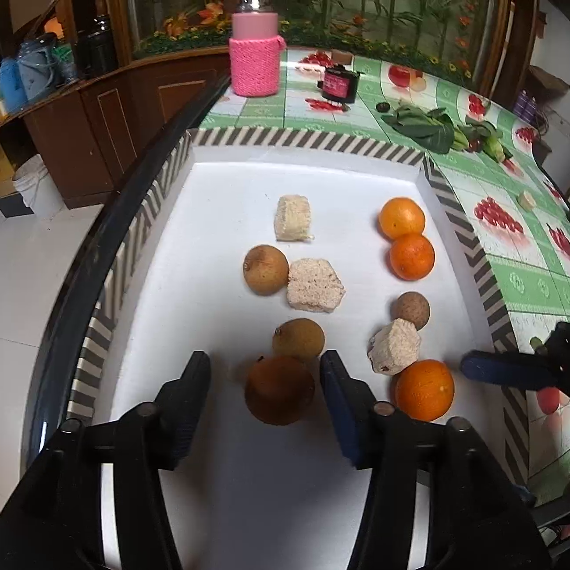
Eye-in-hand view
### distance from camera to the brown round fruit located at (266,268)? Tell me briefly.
About 14.0cm.

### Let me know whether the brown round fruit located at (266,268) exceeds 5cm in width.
No

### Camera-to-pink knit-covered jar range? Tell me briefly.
About 28.5cm.

